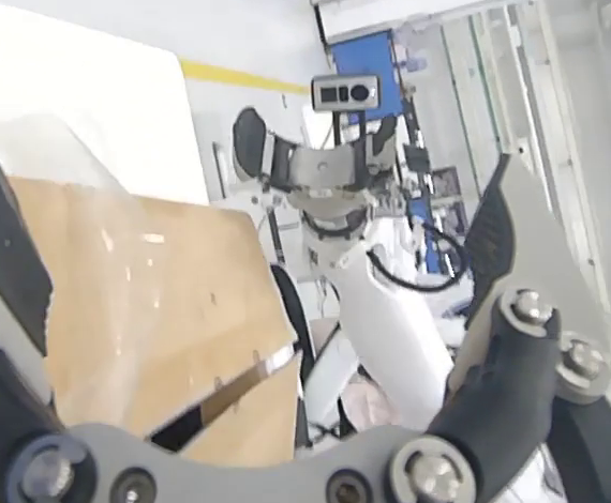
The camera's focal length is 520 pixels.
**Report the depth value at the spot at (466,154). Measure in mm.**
About 8371 mm.

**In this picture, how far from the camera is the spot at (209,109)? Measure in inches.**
It's roughly 107 in from the lens.

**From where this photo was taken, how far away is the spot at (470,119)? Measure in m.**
Roughly 8.25 m from the viewpoint.

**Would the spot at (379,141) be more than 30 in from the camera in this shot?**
nope

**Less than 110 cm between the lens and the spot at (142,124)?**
yep

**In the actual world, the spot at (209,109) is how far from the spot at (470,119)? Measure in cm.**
Best guess: 649 cm.

